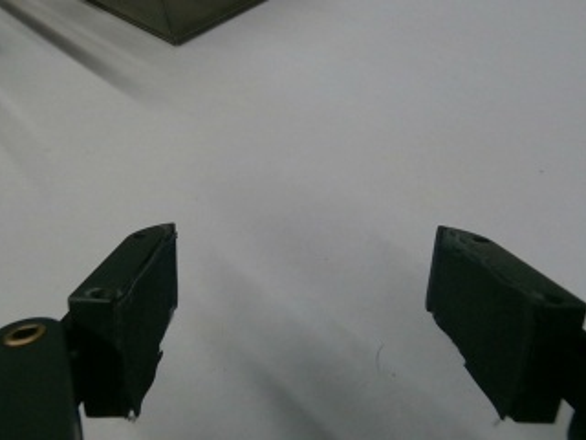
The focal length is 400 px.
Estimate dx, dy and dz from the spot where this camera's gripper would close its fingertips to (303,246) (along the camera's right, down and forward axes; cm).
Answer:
(0.3, 0.1, 3.9)

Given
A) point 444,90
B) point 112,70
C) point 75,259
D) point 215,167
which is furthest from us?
point 112,70

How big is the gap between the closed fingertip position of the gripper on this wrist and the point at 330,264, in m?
0.037

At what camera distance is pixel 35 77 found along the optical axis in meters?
0.238

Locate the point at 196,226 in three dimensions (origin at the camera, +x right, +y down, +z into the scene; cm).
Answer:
(-3.9, 0.3, 16.0)

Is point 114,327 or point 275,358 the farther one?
point 275,358

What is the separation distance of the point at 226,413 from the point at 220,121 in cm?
13.8

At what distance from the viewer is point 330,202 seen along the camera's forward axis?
165mm

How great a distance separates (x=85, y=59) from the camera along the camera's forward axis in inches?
9.77

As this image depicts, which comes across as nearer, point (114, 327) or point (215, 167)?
point (114, 327)

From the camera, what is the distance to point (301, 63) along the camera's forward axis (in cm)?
23.2

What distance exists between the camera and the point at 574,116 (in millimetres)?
192

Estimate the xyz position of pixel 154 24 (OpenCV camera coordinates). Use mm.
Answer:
(-91, -128, 253)

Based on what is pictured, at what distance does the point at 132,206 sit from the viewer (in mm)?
168

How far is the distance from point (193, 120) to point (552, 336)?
0.179 metres

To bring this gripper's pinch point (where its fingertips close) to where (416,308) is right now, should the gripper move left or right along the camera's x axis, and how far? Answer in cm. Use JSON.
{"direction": "right", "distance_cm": 4.1}

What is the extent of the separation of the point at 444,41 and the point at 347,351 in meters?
0.198

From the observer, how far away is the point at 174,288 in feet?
0.306

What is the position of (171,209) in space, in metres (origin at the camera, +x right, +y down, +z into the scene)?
(-0.052, -0.004, 0.166)

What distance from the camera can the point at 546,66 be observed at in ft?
0.719

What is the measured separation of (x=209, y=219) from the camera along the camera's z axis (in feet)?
0.530

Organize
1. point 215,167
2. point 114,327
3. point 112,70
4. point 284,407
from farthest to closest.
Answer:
point 112,70, point 215,167, point 284,407, point 114,327

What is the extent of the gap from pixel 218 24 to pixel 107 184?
152 mm

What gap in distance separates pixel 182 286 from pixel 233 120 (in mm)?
96

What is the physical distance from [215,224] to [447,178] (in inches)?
3.87

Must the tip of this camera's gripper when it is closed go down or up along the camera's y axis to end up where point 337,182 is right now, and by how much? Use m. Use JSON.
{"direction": "up", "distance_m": 0.025}

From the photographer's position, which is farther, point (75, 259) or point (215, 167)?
point (215, 167)
